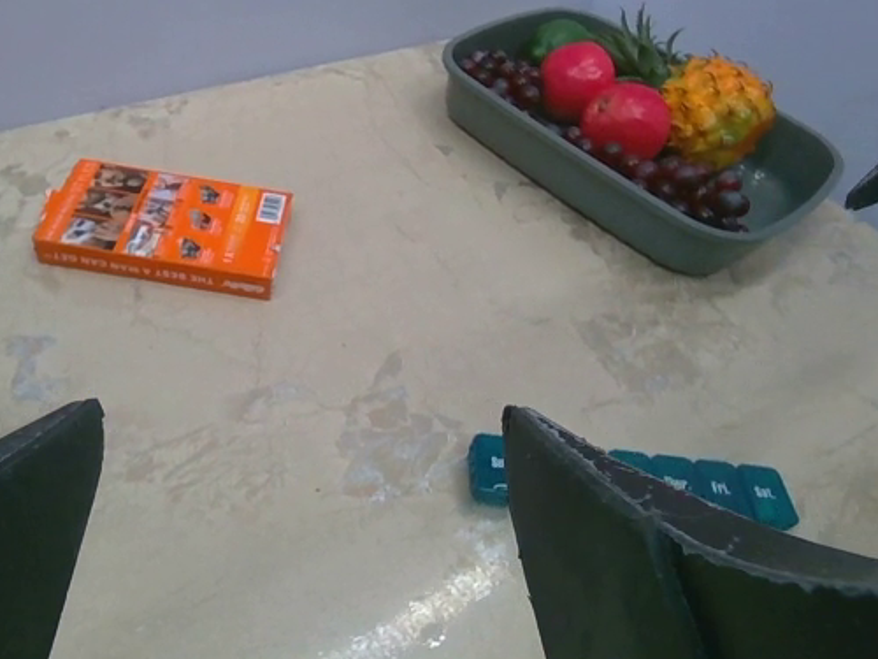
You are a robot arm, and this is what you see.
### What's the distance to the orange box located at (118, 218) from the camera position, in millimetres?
507 mm.

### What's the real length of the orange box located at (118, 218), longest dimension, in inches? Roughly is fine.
7 in.

